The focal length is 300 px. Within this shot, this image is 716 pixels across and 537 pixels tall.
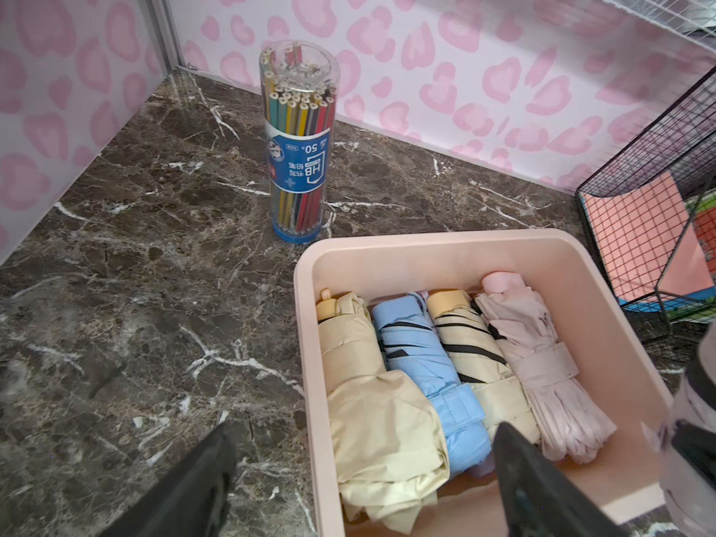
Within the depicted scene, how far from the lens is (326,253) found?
24.1cm

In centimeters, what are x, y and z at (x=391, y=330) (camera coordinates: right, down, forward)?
(3.4, 5.9, 30.4)

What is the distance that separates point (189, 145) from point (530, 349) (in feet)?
1.675

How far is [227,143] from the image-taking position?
46.4cm

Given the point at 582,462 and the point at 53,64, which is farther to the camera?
the point at 53,64

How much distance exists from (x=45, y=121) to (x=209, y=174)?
19.6cm

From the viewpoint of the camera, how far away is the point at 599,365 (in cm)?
28.1

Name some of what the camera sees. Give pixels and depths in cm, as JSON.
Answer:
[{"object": "storage box", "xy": [432, 242], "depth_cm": 26.8}]

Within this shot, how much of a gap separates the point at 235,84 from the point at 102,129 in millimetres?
215

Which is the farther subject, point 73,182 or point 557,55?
point 557,55

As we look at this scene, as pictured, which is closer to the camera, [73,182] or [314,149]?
[314,149]

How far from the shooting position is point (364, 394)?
23.8 cm

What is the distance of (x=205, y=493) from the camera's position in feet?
0.242

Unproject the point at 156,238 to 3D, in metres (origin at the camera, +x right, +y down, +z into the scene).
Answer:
(-0.246, -0.034, 0.373)

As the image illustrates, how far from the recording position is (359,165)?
0.498 metres

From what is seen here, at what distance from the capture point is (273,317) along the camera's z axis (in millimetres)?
357

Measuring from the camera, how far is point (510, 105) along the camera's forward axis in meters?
0.504

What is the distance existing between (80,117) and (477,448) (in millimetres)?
616
